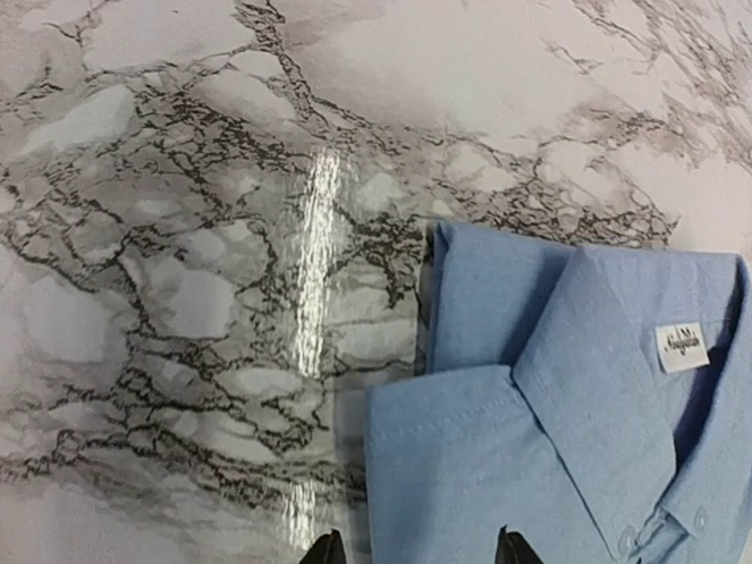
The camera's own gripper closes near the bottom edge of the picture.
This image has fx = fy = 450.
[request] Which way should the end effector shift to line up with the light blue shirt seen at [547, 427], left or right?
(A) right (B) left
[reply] (A) right
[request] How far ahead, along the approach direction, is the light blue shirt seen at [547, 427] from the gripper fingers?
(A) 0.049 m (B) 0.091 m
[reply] (A) 0.049 m
